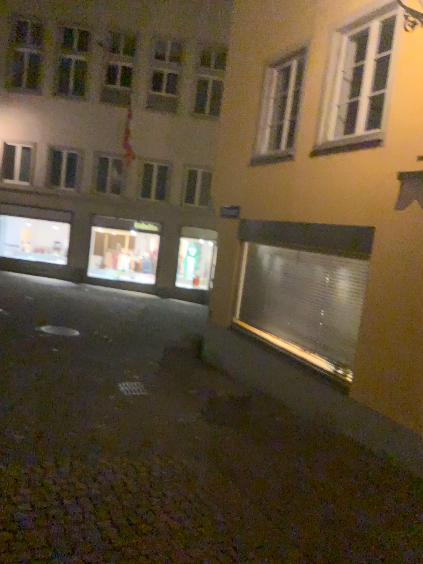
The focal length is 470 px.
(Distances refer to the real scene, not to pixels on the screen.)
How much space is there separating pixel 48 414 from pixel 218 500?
84.7 inches

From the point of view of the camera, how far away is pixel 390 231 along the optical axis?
15.6 feet

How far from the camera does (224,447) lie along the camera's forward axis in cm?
456

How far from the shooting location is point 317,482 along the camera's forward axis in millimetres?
3986

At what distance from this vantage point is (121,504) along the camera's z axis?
328 centimetres

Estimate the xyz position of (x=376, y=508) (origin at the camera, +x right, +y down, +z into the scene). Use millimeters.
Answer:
(1273, 1787, 3625)

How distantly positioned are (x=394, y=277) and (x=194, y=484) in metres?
2.67

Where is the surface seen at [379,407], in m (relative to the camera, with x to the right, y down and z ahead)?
(1.71, 1.34, 4.82)

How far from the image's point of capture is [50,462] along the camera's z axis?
12.5ft

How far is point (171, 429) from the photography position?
15.9 ft

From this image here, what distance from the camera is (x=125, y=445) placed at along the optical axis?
4336mm

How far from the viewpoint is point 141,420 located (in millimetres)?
4980

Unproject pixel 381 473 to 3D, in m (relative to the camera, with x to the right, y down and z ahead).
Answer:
(1.53, 1.77, 4.24)

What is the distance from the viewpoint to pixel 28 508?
3098 mm
